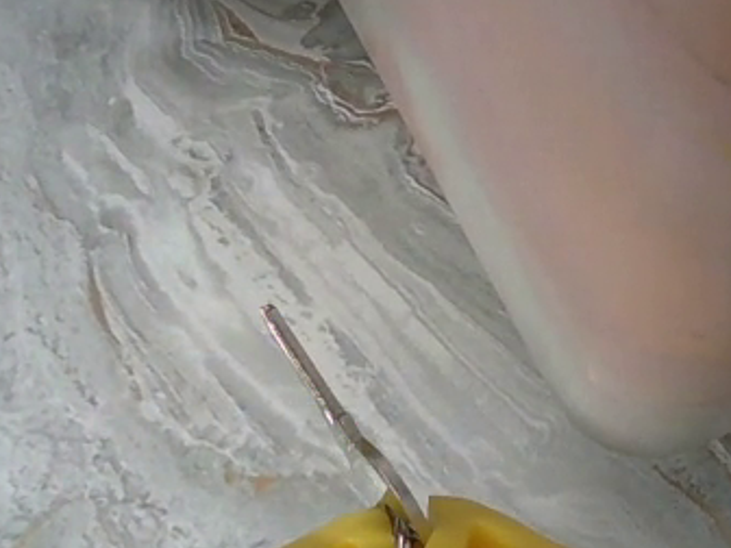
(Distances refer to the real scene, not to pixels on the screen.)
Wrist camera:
Can you measure the spot at pixel (x=307, y=181) to the spot at pixel (x=418, y=436)? Use a full sentence. The spot at pixel (x=307, y=181) and the spot at pixel (x=418, y=436) are 3 in apart.
Guess how far the key located at (x=336, y=414) is from the lens. Use a full sentence. The key located at (x=336, y=414) is at a depth of 7 in.
camera to the spot at pixel (x=85, y=396) distance pls
Use a full sentence. The camera sees the spot at pixel (x=85, y=396) at a depth of 8 in.
Of the spot at pixel (x=629, y=503) and the spot at pixel (x=64, y=129), which sits deeper in the scene? Use a full sentence. As for the spot at pixel (x=629, y=503) and the spot at pixel (x=64, y=129), the farther away is the spot at pixel (x=64, y=129).
Of the spot at pixel (x=418, y=436) and the spot at pixel (x=307, y=181), which lies nearer to the camera? Use a full sentence. Measured from the camera, the closer of the spot at pixel (x=418, y=436) and the spot at pixel (x=307, y=181) is the spot at pixel (x=418, y=436).
How far is the key located at (x=336, y=414) located from the spot at pixel (x=64, y=129)? Use a full sentence. The distance separating the key located at (x=336, y=414) and the spot at pixel (x=64, y=129) is roughly 5 in.
Quick sanity check: the spot at pixel (x=438, y=248) more than 12 in out from the camera? Answer yes or no. no
How far into the scene is the spot at pixel (x=460, y=353), counting from the camera? Use a full sentence. The spot at pixel (x=460, y=353) has a depth from the camera of 7 in.
